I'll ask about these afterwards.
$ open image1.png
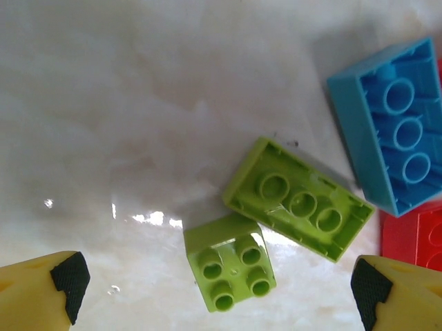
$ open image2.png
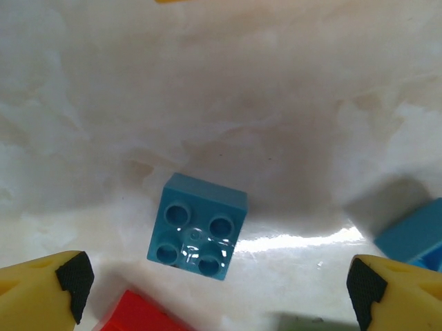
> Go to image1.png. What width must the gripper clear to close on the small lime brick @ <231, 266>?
1.2 inches
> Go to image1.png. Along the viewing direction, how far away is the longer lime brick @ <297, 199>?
4.8 inches
